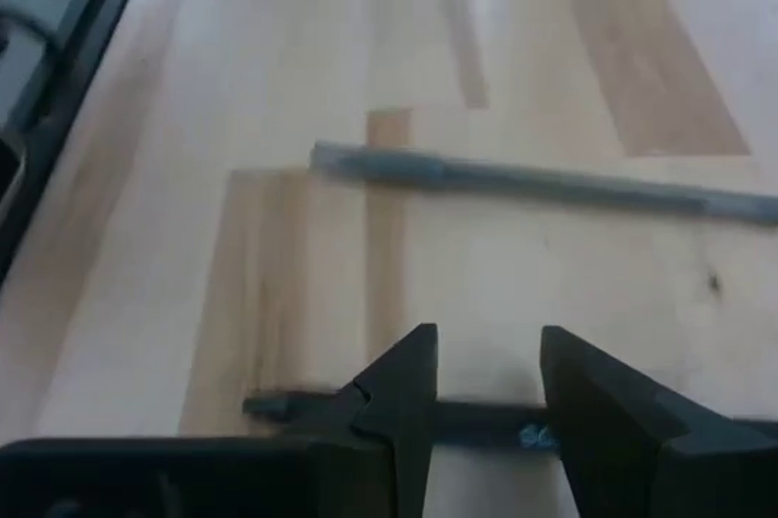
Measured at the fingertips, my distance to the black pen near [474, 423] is 19 millimeters.
